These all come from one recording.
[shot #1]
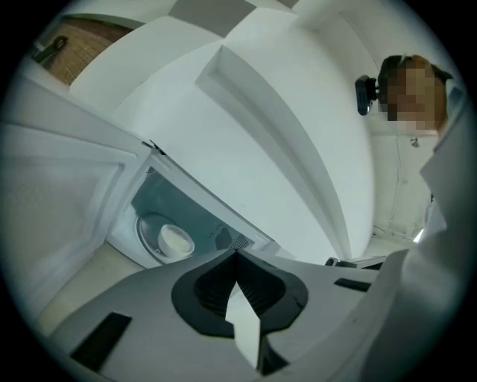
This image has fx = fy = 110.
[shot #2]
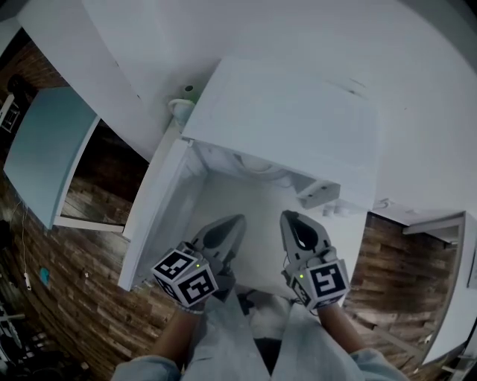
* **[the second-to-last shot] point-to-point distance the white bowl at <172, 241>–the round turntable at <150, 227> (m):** 0.097
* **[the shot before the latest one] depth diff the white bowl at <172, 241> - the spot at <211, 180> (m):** -0.237
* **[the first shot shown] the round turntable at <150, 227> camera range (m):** 0.257
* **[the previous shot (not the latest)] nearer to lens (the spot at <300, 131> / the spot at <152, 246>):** spot at <152, 246>
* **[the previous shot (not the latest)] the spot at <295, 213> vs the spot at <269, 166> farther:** spot at <295, 213>
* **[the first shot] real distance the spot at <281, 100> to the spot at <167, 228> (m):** 0.594
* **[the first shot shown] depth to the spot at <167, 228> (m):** 0.245
